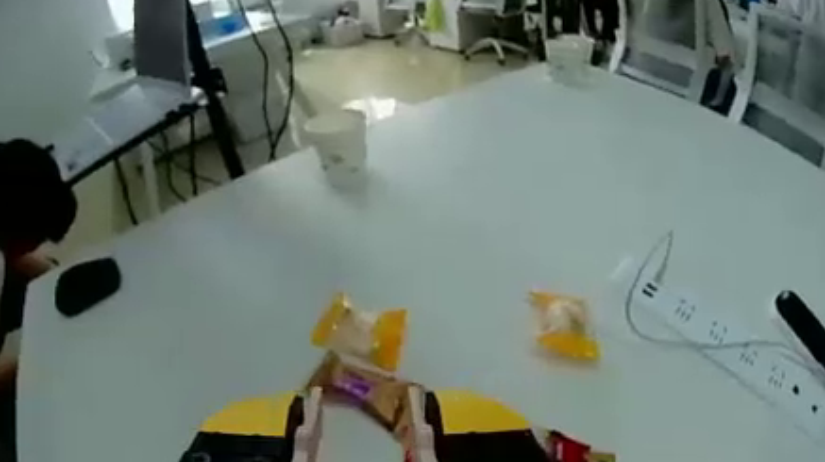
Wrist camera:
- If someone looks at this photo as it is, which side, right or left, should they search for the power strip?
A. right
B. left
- A
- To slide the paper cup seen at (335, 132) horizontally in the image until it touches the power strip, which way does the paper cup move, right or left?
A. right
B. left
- A
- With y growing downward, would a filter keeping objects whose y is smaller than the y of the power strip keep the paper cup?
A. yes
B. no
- A
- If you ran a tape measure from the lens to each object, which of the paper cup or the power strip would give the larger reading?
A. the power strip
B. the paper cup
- B
